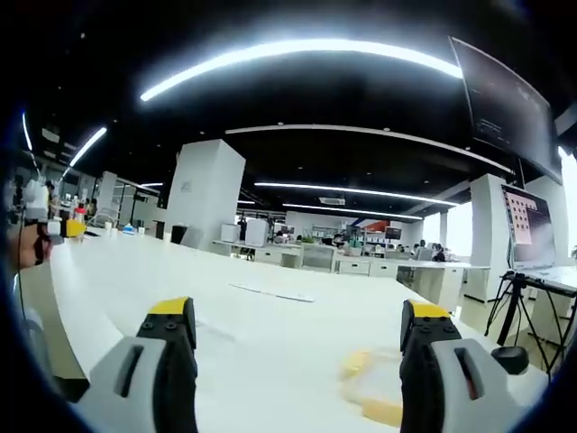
how about the point at (254, 90), is it farther than 4 m from the camera
Answer in JSON. -> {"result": false}
From the point at (418, 192), how far is the point at (387, 236)? Give it in m. Answer in JSON. -> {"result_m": 1.55}
Guess how far the point at (444, 284) is from the lens. Give it in m. Answer in JSON. -> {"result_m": 2.04}
